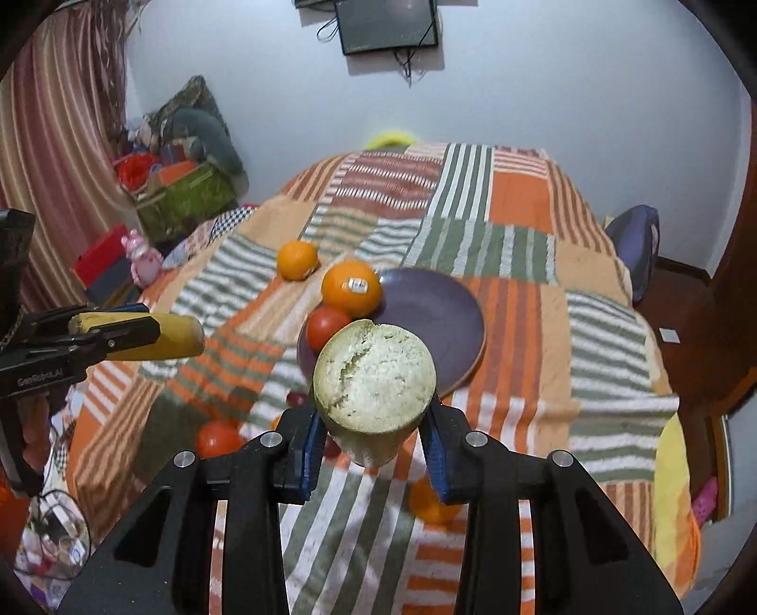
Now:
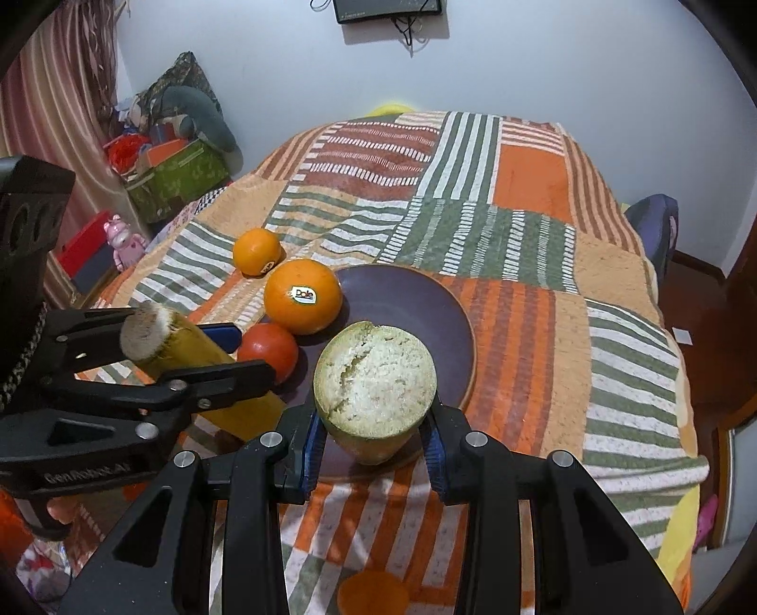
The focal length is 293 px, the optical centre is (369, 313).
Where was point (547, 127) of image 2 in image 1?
[533, 154]
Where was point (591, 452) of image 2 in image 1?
[576, 390]
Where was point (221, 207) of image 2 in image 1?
[258, 223]
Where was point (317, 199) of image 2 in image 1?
[344, 218]
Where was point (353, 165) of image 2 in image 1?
[373, 191]
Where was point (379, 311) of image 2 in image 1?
[407, 303]
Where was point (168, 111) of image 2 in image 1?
[178, 133]
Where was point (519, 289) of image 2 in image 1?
[512, 284]
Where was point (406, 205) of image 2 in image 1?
[419, 223]
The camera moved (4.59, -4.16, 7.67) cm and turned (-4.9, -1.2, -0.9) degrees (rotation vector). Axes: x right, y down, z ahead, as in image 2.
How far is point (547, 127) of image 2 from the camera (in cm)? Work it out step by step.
Match in image 1: (533, 154)
Lens distortion: too large to triangulate
Estimated depth ≈ 41.2 cm
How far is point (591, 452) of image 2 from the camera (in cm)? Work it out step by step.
Match in image 1: (576, 390)
Lens distortion: too large to triangulate
Estimated depth ≈ 14.4 cm
